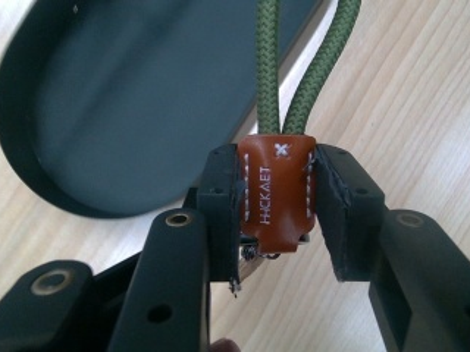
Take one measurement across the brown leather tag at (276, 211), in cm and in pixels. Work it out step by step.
Physical size ≈ 3.7 cm
Edge pixels: (276, 135), (276, 253)
Size in pixels = 253 − 135 = 118 px
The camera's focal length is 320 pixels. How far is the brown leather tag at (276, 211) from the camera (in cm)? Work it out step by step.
Depth = focal length × physical size ÷ size in pixels = 320 × 3.7 ÷ 118 = 10.0 cm
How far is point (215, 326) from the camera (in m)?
0.23
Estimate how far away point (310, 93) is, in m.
0.10
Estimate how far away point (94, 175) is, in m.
0.23
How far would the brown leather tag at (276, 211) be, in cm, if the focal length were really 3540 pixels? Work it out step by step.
Depth = focal length × physical size ÷ size in pixels = 3540 × 3.7 ÷ 118 = 111.0 cm
